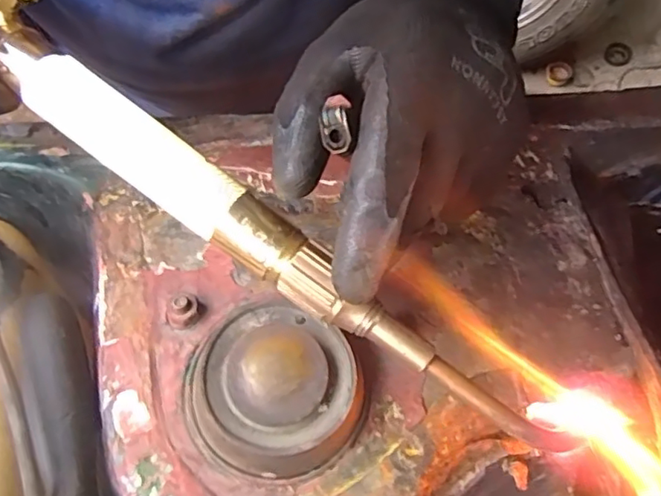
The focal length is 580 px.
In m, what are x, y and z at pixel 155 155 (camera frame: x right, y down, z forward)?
(-0.073, -0.039, 0.240)

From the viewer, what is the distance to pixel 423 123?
21.0 cm

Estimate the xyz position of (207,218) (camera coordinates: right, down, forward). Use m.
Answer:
(-0.050, -0.012, 0.236)

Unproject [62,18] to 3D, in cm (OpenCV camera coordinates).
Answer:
(-14.1, -12.0, 29.9)

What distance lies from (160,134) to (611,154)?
223mm

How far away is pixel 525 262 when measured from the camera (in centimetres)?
30.5

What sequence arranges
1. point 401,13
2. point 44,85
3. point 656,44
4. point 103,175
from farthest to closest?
point 656,44 → point 103,175 → point 44,85 → point 401,13

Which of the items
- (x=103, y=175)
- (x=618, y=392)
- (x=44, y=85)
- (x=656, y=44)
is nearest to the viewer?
(x=44, y=85)

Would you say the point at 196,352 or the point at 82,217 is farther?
the point at 82,217

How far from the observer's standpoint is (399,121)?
20.5cm

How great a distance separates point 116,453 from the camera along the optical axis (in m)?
0.24

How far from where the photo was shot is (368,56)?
0.751 feet

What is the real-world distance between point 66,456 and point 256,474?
3.01 inches

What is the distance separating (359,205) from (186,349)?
0.11 m

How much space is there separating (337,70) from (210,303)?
0.403 ft

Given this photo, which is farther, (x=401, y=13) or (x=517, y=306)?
(x=517, y=306)

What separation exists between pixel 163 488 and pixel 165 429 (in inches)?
0.88

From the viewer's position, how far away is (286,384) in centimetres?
23.4

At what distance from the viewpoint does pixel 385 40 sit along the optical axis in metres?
0.22

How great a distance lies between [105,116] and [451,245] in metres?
0.18

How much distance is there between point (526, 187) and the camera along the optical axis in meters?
0.31

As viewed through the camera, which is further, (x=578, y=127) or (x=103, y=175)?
(x=103, y=175)

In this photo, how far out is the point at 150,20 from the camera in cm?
29.5
